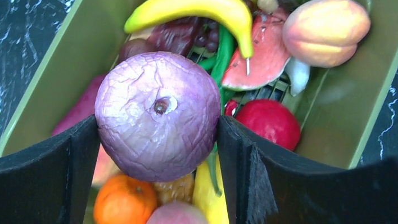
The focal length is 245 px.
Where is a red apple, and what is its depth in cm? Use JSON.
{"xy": [268, 122], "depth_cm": 26.1}
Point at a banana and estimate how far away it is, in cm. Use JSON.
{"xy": [193, 4], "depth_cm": 27.4}
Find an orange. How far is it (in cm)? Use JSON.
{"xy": [124, 201], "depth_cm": 25.8}
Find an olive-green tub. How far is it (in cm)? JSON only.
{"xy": [48, 83], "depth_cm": 23.9}
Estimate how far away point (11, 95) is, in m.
0.418
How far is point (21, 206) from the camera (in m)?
0.064
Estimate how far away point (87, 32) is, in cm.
26.1
